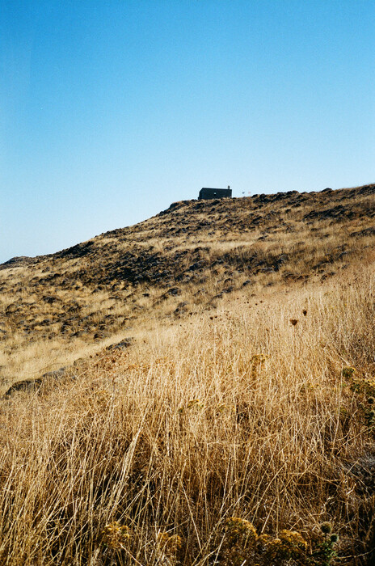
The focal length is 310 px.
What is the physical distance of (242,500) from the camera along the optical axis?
6.00ft

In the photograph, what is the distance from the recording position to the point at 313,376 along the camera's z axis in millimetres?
3072

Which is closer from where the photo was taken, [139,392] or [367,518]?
[367,518]

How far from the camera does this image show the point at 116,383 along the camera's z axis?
3242 millimetres

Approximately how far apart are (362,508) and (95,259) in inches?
1044

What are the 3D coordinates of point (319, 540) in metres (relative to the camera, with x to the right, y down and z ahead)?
(0.62, 1.21, 1.48)

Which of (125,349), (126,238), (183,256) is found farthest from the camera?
(126,238)

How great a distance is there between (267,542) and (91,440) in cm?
146

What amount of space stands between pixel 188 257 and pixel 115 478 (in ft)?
64.3

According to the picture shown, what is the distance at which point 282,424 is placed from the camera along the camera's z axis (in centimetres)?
236

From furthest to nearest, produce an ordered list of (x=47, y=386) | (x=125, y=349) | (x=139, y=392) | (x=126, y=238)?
1. (x=126, y=238)
2. (x=125, y=349)
3. (x=47, y=386)
4. (x=139, y=392)

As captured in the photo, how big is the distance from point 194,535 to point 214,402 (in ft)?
3.37

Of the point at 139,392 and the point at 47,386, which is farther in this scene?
the point at 47,386

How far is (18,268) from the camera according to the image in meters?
31.2

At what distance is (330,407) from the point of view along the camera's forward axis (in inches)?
97.9

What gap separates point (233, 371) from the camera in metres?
3.02

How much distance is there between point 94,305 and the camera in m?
18.3

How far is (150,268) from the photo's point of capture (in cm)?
2156

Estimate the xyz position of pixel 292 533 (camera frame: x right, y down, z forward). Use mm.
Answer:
(465, 1103, 1386)

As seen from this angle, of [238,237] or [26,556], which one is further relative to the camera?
[238,237]

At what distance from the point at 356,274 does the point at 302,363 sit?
514cm

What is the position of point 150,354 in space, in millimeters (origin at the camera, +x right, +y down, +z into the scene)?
(-472, 918, 4035)

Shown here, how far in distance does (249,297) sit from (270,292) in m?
0.79
